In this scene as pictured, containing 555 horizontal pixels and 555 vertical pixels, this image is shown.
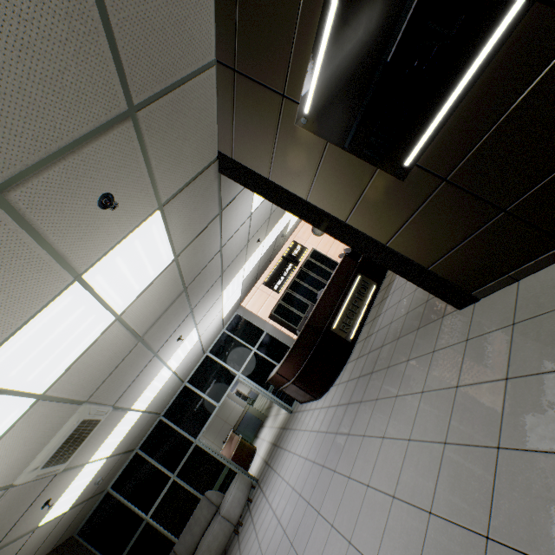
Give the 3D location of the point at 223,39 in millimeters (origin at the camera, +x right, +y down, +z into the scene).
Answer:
(-445, -1954, 2277)

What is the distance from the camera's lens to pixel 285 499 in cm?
488

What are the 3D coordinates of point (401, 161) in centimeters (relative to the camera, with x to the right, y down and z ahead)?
(99, -93, 222)

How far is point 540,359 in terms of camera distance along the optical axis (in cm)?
188

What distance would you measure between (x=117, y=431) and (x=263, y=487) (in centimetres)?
372

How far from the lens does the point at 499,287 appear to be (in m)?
2.66

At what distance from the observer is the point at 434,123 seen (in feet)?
6.23

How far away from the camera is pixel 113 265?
8.76 ft

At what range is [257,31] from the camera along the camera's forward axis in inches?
82.8

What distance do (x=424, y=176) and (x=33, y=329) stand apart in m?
3.39

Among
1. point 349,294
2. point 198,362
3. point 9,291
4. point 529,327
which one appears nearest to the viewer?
point 9,291

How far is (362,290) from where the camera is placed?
6957 mm

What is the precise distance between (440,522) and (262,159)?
3.40 metres

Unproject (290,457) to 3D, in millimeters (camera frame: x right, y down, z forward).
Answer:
(275, 3931, 6062)

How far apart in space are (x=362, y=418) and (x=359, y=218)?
276cm

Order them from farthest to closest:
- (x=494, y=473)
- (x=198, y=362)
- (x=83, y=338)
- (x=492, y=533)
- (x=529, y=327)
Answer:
(x=198, y=362) → (x=83, y=338) → (x=529, y=327) → (x=494, y=473) → (x=492, y=533)

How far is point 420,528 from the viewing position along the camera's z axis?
6.60 ft

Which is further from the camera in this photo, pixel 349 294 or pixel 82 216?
pixel 349 294

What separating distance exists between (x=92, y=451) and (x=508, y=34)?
699cm

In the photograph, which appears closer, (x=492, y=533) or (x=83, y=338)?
(x=492, y=533)

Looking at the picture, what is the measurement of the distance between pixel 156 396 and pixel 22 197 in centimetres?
607

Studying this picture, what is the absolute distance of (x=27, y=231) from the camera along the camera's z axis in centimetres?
178
